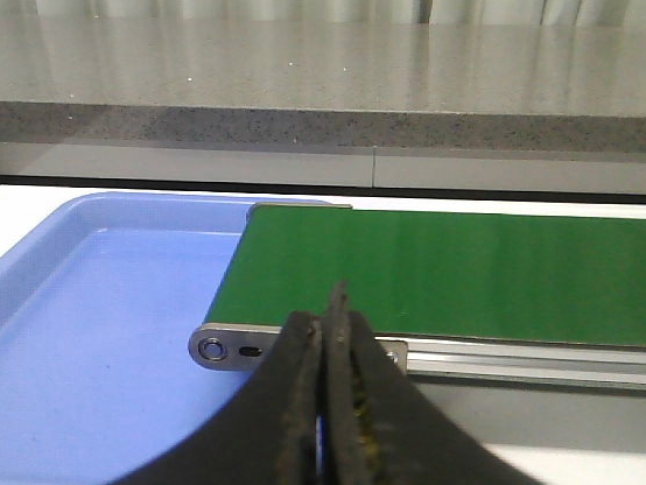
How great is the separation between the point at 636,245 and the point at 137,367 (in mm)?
339

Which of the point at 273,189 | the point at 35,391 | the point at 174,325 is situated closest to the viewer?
the point at 35,391

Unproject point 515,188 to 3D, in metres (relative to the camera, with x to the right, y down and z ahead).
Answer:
(0.207, -0.058, 0.613)

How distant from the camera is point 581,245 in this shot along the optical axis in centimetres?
38.6

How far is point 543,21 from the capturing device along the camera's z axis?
108.8cm

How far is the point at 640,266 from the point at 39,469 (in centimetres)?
36.8

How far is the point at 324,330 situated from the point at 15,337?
0.357 m

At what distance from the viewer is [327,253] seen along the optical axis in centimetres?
37.7

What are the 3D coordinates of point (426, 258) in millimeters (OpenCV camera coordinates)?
(67, 10, 372)

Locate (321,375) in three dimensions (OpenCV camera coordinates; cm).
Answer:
(0.0, 2.5, 10.7)

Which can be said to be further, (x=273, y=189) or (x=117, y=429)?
(x=273, y=189)

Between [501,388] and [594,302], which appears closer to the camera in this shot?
[594,302]

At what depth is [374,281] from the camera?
13.69 inches

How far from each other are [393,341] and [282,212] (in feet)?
0.527

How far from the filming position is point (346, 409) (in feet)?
0.288

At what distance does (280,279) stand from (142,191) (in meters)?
0.261

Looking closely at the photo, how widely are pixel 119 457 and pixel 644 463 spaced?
0.284m

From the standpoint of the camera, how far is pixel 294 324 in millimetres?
114

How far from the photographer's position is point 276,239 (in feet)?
1.290

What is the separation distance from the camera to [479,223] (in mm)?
413

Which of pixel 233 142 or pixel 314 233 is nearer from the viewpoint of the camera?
pixel 314 233

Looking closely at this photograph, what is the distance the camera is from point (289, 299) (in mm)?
332

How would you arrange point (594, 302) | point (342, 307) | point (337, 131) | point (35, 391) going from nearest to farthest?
1. point (342, 307)
2. point (594, 302)
3. point (35, 391)
4. point (337, 131)
